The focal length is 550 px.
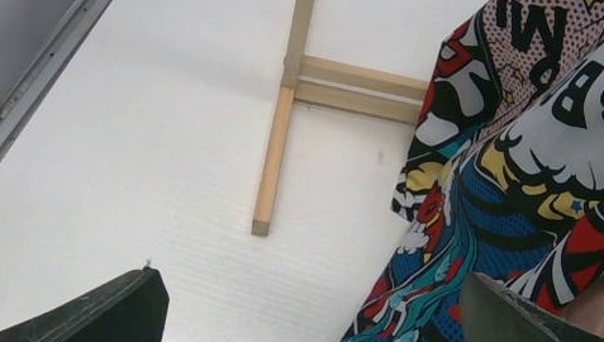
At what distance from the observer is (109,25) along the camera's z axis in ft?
1.610

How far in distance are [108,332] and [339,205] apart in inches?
12.76

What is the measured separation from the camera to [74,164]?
16.33 inches

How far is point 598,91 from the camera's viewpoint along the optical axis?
18.4 centimetres

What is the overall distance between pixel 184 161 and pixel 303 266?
0.404 feet

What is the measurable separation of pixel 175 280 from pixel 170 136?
12.1 cm

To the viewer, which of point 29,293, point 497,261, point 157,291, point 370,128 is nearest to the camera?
point 157,291

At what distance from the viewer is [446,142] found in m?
0.416

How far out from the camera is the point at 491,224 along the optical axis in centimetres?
24.9

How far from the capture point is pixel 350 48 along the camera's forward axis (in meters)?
0.519

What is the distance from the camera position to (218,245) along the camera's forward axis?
0.396 metres

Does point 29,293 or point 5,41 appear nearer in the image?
point 29,293

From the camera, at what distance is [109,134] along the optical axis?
433 mm

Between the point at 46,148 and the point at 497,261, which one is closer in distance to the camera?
the point at 497,261

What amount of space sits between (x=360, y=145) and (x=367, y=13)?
158mm

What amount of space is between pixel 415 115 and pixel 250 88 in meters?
0.143

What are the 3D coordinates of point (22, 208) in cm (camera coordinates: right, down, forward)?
(-19.5, 2.7, 39.0)

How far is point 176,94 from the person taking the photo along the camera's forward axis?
461mm

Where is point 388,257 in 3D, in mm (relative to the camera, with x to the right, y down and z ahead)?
(65, 66, 410)

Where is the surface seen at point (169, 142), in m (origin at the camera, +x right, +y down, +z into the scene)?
(-0.103, -0.021, 0.436)

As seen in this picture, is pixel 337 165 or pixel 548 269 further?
pixel 337 165

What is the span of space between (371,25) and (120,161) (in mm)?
269

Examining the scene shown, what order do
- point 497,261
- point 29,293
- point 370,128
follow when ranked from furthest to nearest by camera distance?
point 370,128 > point 29,293 > point 497,261
